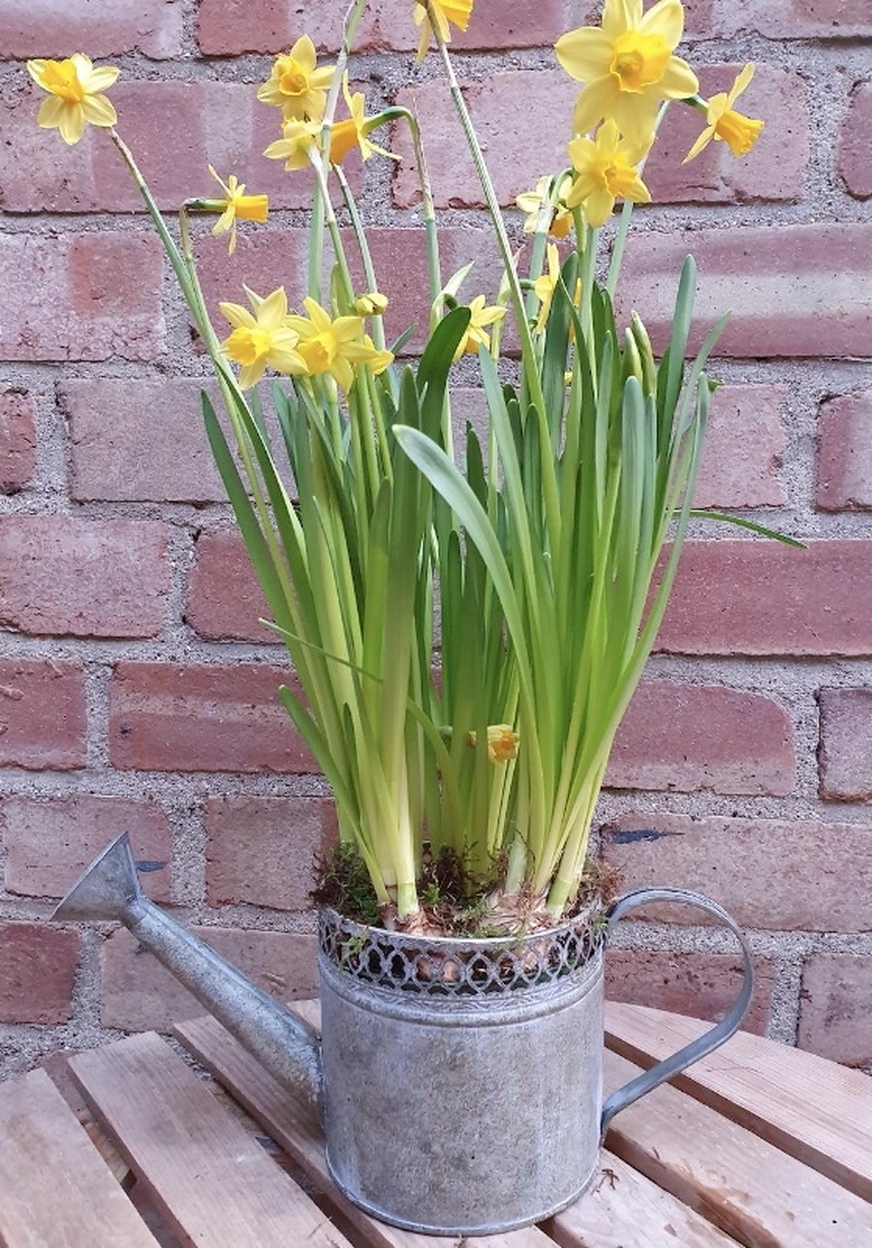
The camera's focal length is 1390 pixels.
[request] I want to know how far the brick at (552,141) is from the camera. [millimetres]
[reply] Around 803 millimetres.
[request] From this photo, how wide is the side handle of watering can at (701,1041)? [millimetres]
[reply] Maybe 73 millimetres.
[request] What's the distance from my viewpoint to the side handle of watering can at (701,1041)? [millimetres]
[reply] The depth is 649 millimetres.
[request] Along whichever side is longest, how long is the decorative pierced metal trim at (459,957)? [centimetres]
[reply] It's 11.4 centimetres long.
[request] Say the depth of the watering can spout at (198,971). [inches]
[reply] Estimated at 26.2 inches.
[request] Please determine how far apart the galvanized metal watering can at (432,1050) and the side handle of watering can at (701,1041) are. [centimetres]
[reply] Around 14.2 centimetres.
